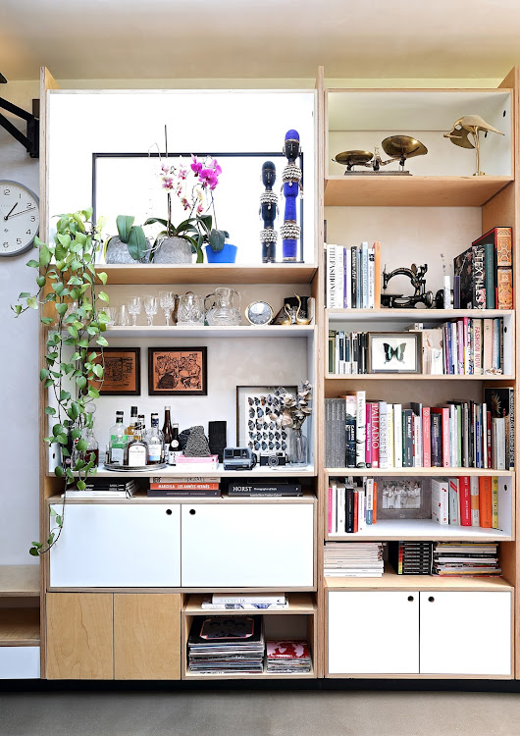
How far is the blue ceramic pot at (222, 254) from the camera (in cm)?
244.5
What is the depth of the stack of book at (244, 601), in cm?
235.4
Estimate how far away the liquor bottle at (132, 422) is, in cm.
266.6
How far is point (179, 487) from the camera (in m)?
2.387
